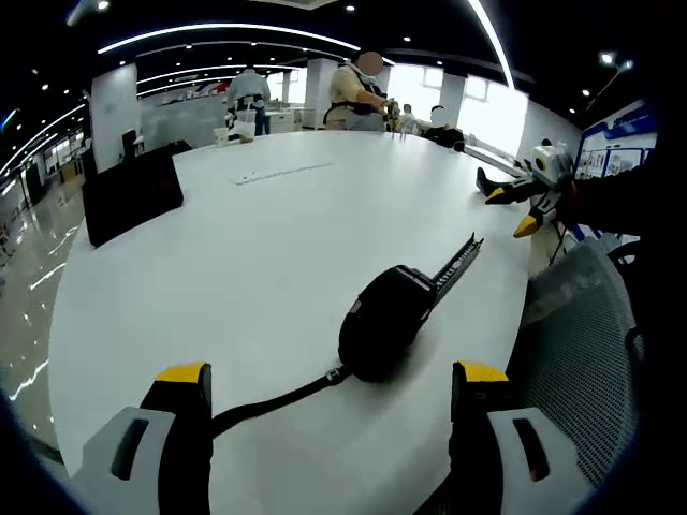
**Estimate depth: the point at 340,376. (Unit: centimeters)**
17.3

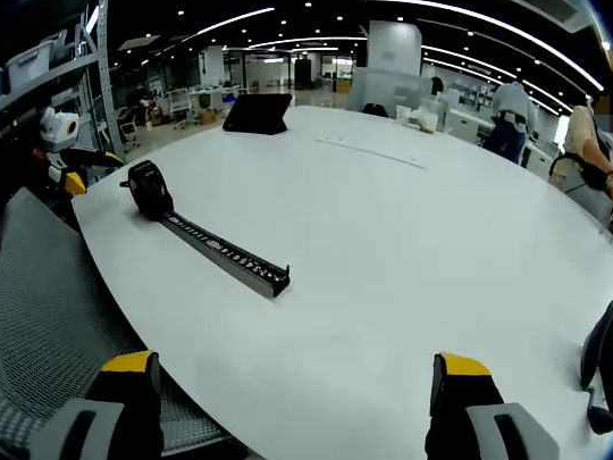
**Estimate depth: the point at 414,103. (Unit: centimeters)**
100.2

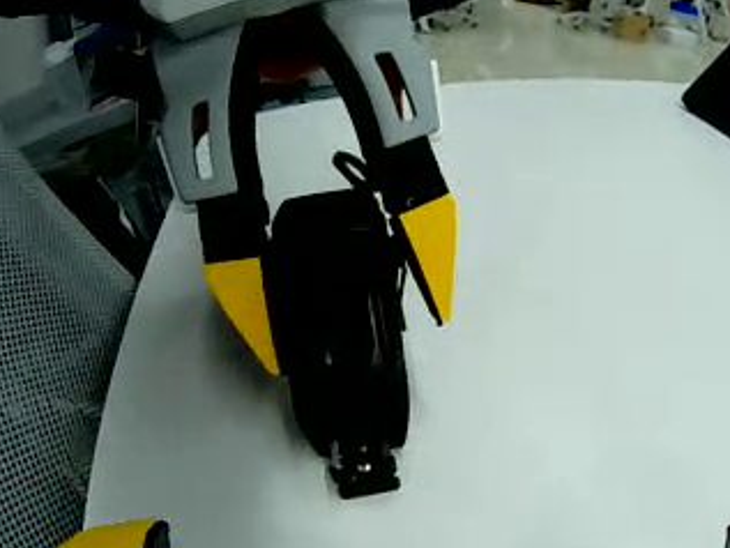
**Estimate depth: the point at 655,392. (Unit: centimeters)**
18.8

